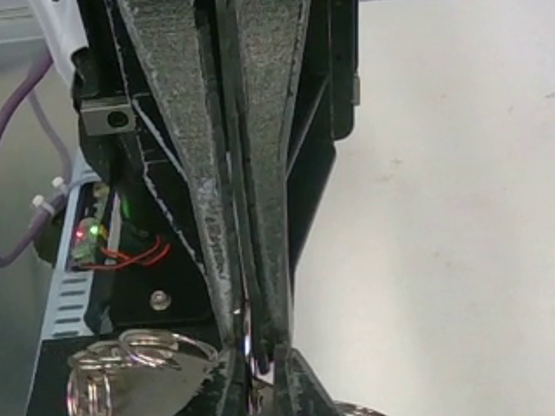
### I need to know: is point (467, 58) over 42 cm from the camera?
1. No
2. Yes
2

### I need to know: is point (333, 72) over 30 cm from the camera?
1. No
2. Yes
1

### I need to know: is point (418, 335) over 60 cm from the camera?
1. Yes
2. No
2

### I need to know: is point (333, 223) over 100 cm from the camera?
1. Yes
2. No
2

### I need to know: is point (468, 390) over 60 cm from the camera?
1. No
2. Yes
1

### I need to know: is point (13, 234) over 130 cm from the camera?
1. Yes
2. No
2

